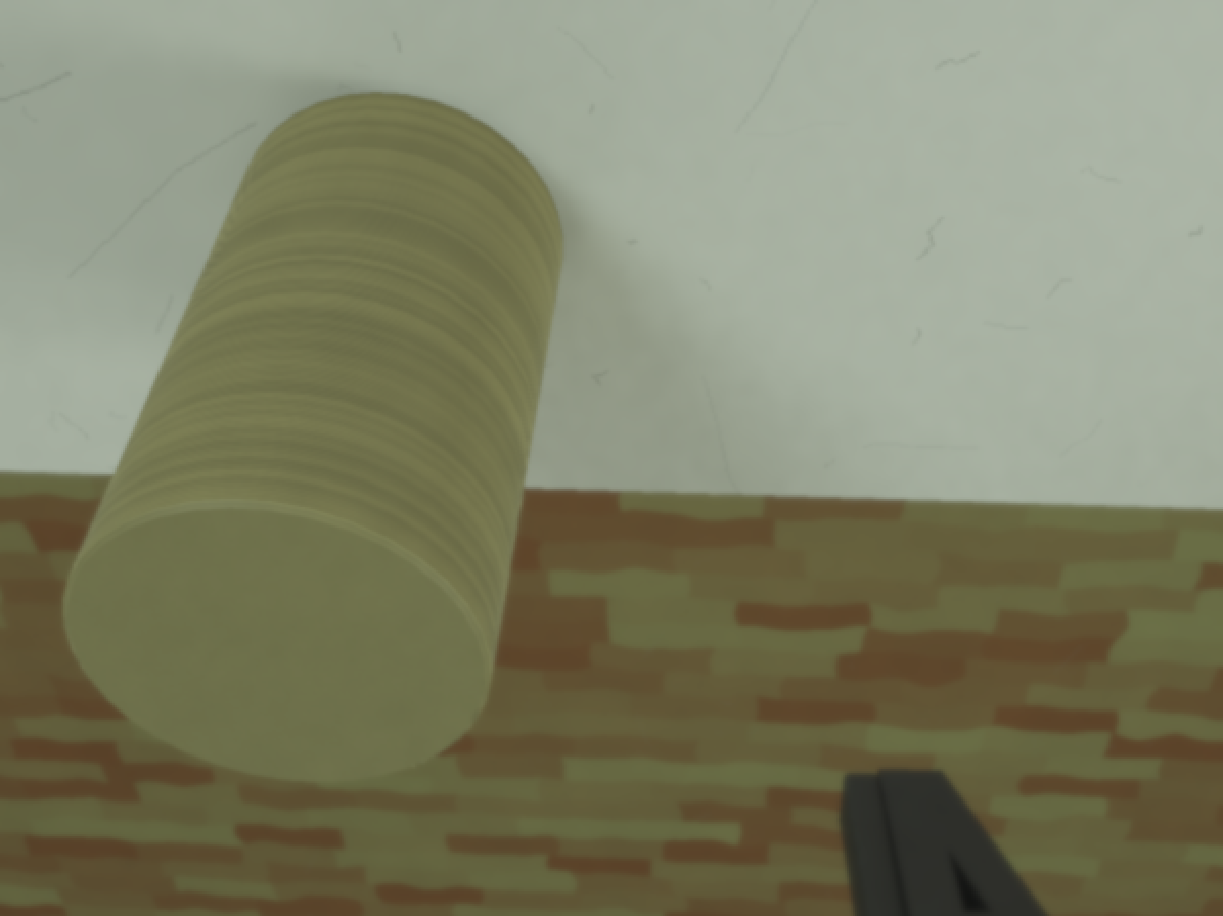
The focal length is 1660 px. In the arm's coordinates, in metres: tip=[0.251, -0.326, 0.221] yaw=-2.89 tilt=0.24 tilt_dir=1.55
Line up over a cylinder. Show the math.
Cylinder: pixel (332, 452)
Going straight down, the gripper lands: above the image
Offset right in the image ≈ -0.025 m
Offset up in the image ≈ -0.041 m
Image right, in the arm's axes = (cos(yaw), sin(yaw)) = (cos(-2.89), sin(-2.89)) = (-0.969, -0.249)
Image up, in the arm's axes = (-sin(yaw), cos(yaw)) = (0.249, -0.969)
Move = offset right × image right + offset up × image up = -0.025 × (-0.969, -0.249) + (-0.041) × (0.249, -0.969) = (0.014, 0.046) m
New position = tip + move = (0.251, -0.326) + (0.014, 0.046) = (0.265, -0.280) m
Distance to move = √(0.014² + 0.046²) = 0.048 m
Lined up before moving (within 0.02 m)? 0.048 ≥ 0.02, so no
